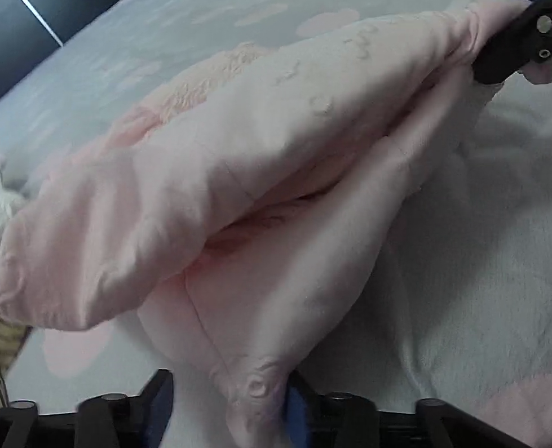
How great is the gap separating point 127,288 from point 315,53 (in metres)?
0.098

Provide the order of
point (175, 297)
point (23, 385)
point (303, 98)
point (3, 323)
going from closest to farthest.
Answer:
point (303, 98) → point (175, 297) → point (23, 385) → point (3, 323)

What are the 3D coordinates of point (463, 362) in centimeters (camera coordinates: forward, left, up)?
(14.9, -7.6, -5.2)

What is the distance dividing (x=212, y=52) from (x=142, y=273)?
1.443 ft

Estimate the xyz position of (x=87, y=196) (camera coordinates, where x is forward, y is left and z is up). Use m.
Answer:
(0.116, 0.055, 0.009)

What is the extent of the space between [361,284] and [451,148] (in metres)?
0.065

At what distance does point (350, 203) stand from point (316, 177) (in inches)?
0.53

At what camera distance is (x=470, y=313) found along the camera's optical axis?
6.33 inches

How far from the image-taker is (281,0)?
1.741 feet

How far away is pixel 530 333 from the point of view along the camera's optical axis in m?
0.146

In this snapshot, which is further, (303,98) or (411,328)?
(411,328)

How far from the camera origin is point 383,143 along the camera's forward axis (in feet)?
0.448

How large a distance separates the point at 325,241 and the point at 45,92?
3.206ft

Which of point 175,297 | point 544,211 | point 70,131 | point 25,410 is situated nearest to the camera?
point 25,410

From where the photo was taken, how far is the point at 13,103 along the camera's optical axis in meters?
1.036

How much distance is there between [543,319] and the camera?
14.7 cm

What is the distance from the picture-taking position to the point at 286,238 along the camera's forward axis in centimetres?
13.4

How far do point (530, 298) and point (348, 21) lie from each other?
33.6cm

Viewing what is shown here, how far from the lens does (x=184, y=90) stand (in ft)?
0.971

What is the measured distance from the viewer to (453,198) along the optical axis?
0.662ft

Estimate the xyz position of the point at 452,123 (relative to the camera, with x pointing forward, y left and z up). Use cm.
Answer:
(14.4, -6.6, 3.9)

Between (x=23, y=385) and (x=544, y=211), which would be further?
(x=23, y=385)
